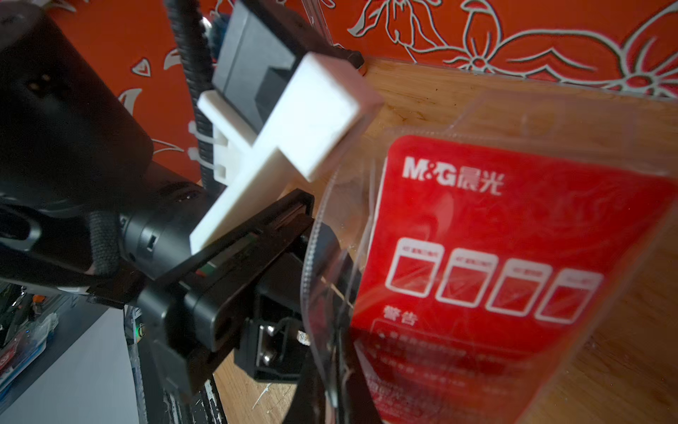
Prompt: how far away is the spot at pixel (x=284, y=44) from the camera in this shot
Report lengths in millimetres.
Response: 79

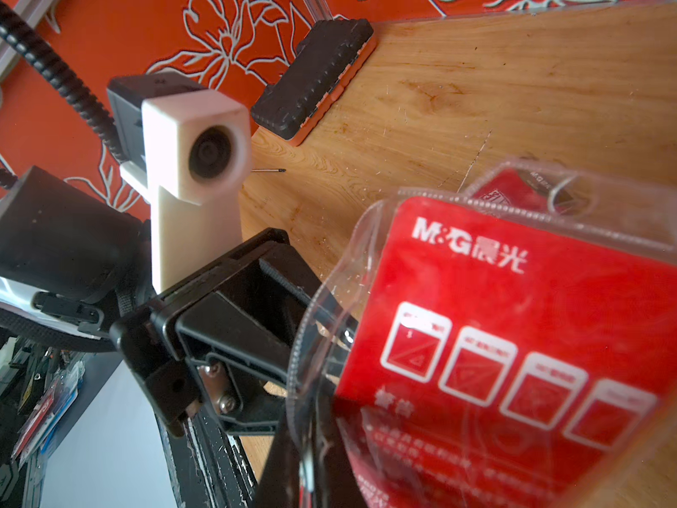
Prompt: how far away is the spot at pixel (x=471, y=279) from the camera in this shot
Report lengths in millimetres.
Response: 78

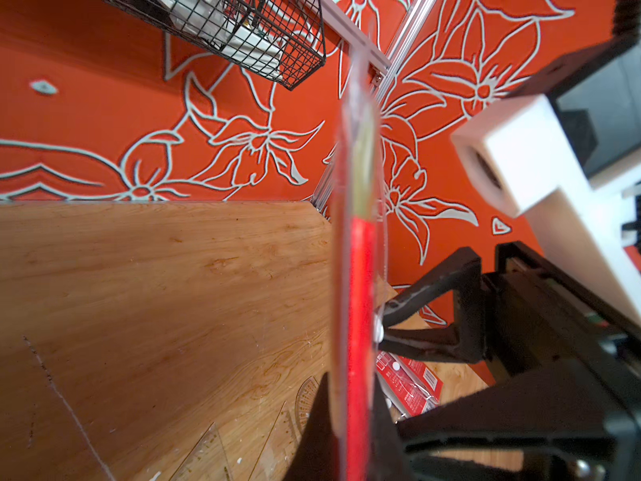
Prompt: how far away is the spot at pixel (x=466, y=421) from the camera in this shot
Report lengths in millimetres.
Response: 87

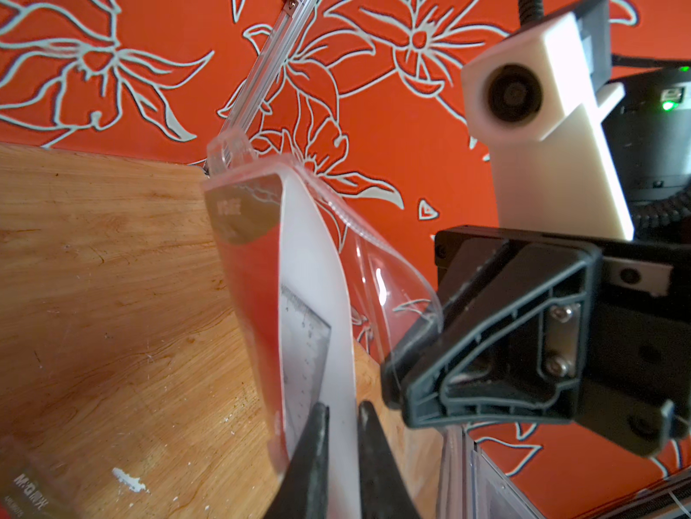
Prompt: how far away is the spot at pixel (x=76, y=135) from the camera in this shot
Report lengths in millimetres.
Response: 435

